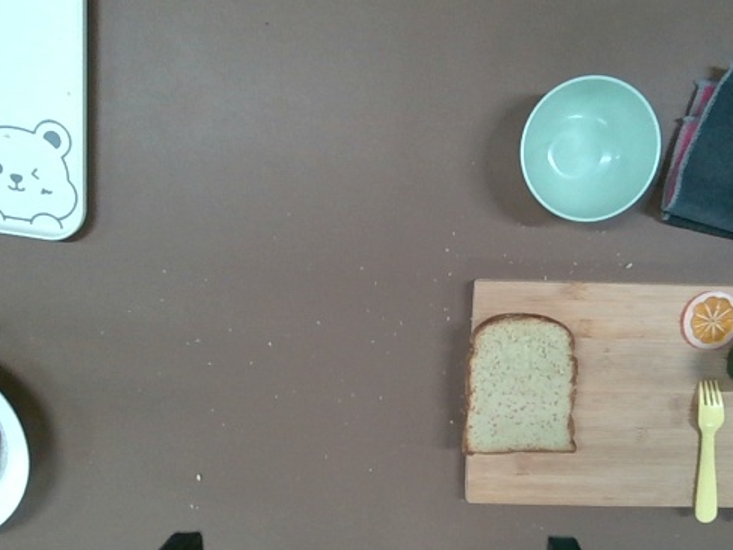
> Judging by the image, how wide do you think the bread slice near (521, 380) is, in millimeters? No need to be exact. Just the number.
107
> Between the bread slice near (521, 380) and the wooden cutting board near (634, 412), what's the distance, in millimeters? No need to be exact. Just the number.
121
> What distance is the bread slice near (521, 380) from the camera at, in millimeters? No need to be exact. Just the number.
584
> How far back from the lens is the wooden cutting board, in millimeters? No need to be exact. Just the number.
591
